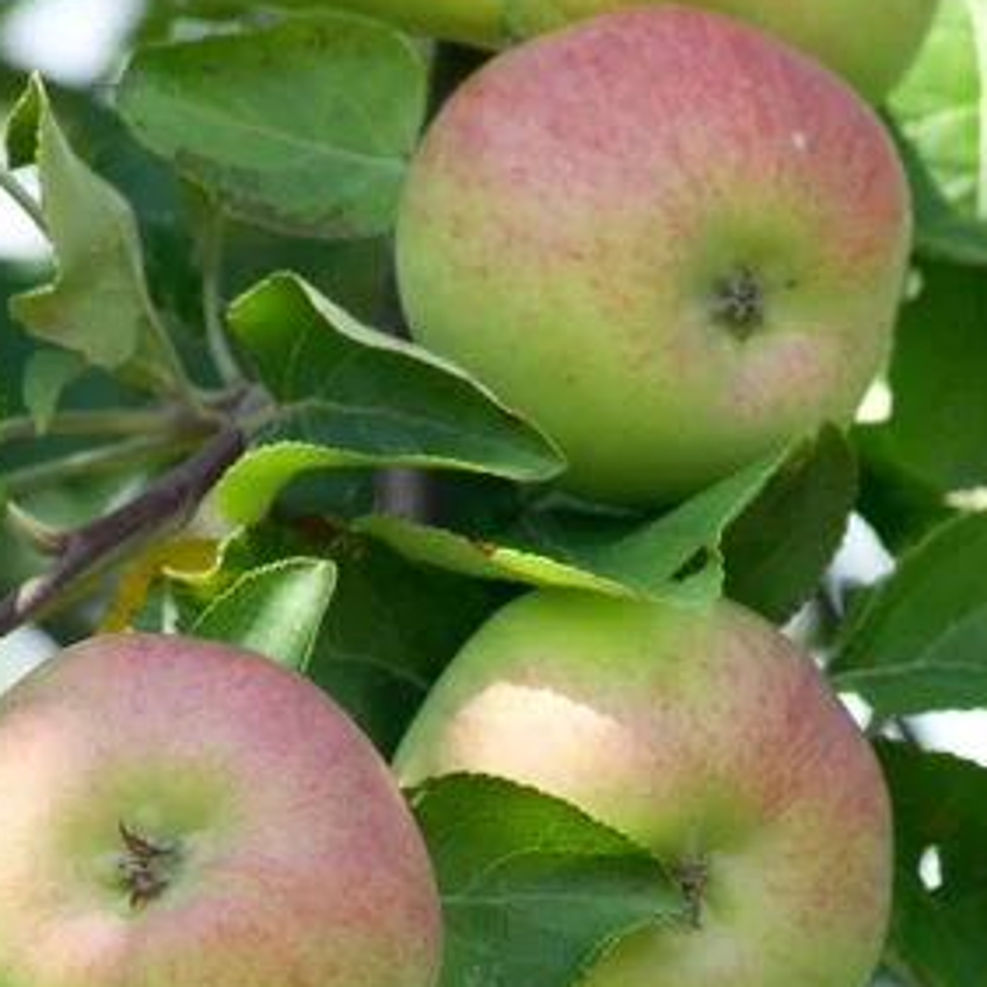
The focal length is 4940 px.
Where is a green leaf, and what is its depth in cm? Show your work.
Location: (638, 540)
Edges: (358, 533), (848, 516)
Apparent size = √((848 − 358)² + (533 − 516)²) = 490 px
Physical size ≈ 6.8 cm
Distance = focal length × physical size ÷ apparent size = 4940 × 6.8 ÷ 490 = 68.6 cm
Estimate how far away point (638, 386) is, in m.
0.687
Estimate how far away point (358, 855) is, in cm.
61.0
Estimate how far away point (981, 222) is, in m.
0.787
